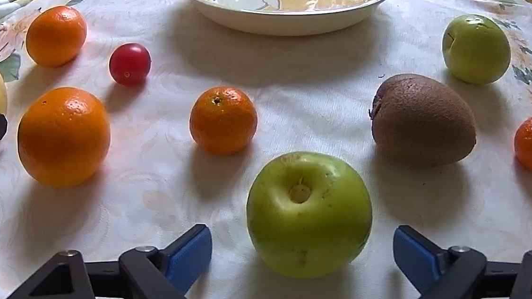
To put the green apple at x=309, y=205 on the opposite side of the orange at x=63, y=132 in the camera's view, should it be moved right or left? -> Left.
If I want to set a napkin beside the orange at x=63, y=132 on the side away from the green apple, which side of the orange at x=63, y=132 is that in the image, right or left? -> Left.
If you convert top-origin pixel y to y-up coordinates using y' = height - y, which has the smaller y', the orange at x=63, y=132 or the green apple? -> The green apple.
